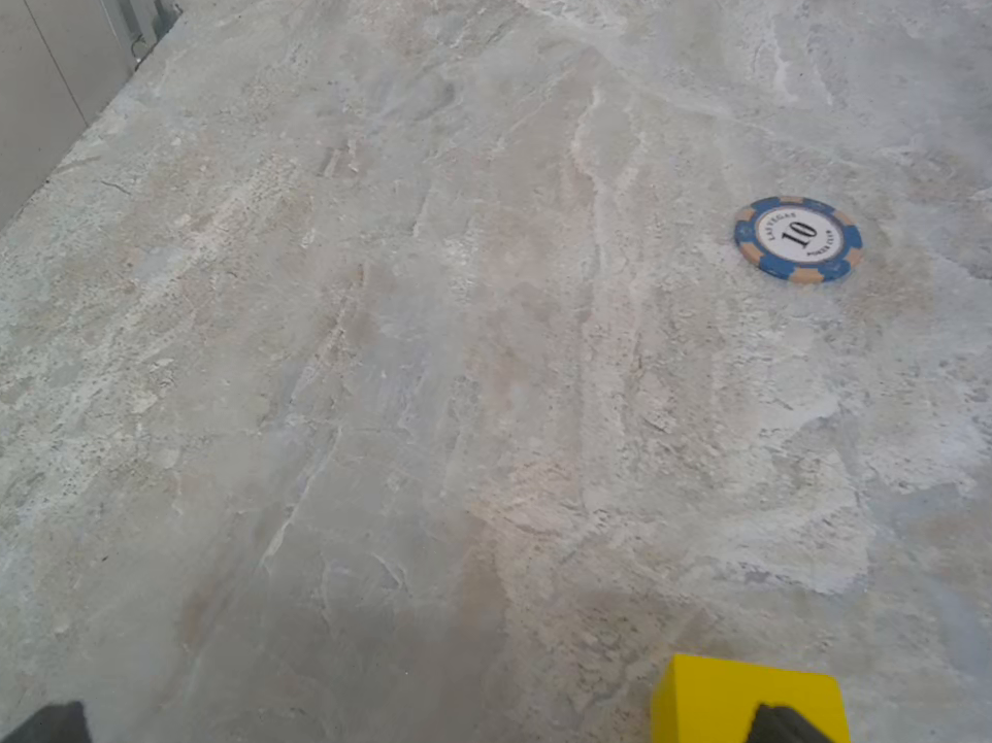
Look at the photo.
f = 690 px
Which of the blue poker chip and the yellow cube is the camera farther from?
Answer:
It's the blue poker chip.
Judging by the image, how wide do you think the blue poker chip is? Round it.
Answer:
Just about 4 cm.
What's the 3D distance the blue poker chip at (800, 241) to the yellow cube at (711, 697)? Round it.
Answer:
Roughly 17 cm in a straight line.
